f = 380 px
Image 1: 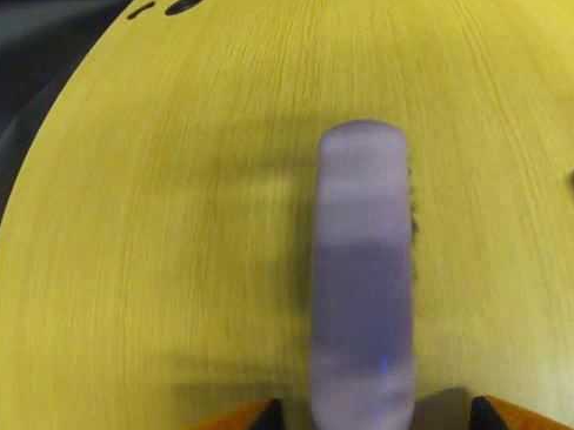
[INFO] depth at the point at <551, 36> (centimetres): 22
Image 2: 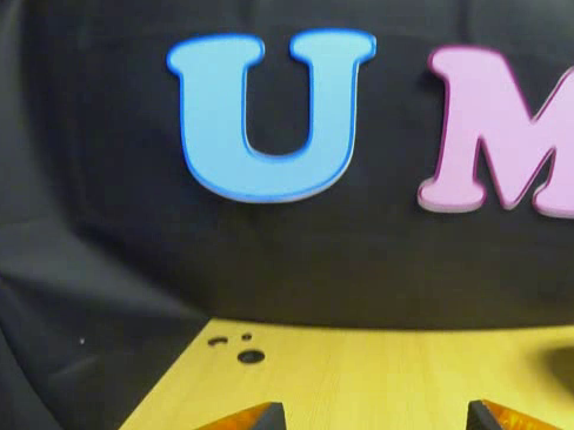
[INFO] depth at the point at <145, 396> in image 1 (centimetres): 20
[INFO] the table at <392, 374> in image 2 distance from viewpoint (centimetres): 62
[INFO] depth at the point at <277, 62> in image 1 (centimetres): 29
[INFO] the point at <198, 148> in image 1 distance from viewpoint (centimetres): 27
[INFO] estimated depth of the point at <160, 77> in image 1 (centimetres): 34
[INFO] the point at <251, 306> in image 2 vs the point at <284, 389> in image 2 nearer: point at <284, 389> in image 2
